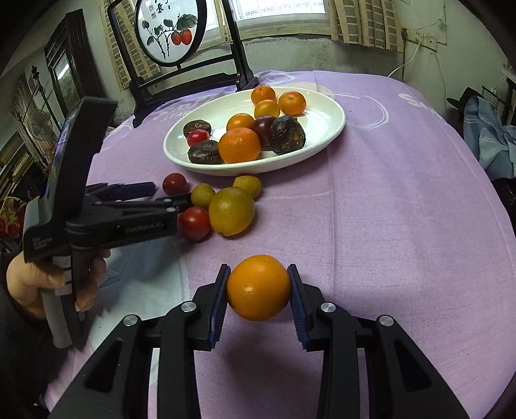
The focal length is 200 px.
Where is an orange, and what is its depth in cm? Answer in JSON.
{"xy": [258, 287], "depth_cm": 9.2}
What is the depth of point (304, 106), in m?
0.264
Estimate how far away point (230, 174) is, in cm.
18.9
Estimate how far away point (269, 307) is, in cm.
9.1
